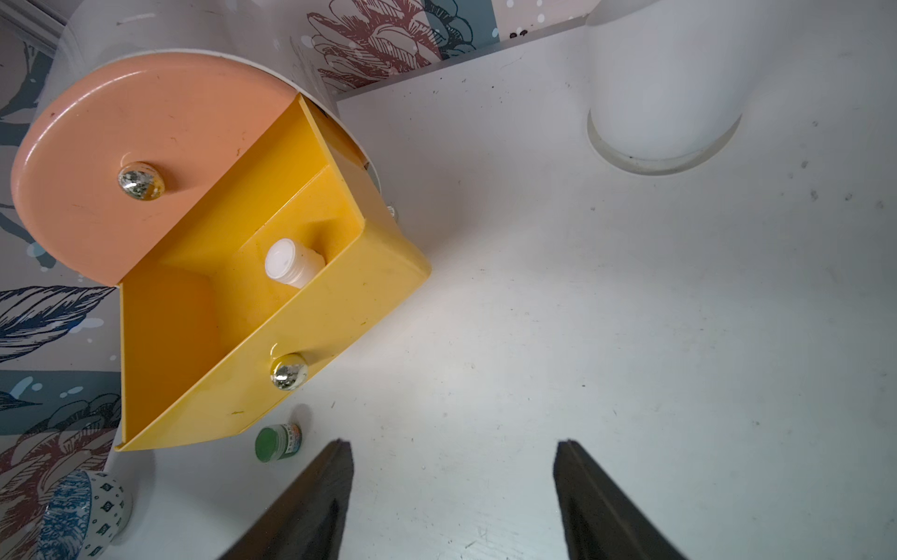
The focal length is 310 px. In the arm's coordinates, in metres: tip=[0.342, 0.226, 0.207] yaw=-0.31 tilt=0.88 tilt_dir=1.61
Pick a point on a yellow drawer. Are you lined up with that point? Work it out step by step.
Yellow drawer: pixel (338, 300)
Spot straight below the gripper: (541, 420)
Error right in the picture ≈ -0.098 m
Error up in the picture ≈ 0.069 m
Picture right, in the arm's axes = (cos(yaw), sin(yaw)) = (cos(-0.31), sin(-0.31)) = (0.952, -0.305)
Picture up, in the arm's axes = (-sin(yaw), cos(yaw)) = (0.305, 0.952)
Move = error right · picture right + error up · picture up = -0.098 · (0.952, -0.305) + 0.069 · (0.305, 0.952) = (-0.072, 0.096) m
New position = tip + move = (0.342, 0.226) + (-0.072, 0.096) = (0.270, 0.322) m
Length of the move = √((-0.072)² + 0.096²) = 0.120 m
Lined up (within 0.02 m)? 0.120 ≥ 0.02, so no
